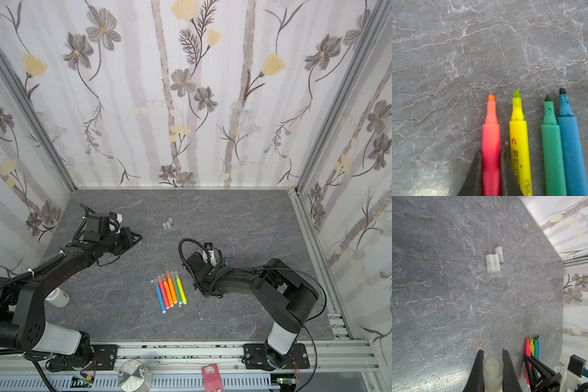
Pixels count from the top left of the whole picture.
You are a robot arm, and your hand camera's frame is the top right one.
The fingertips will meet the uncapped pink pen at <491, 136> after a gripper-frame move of 0.002m to the right, 0.020m up and 0.003m forward.
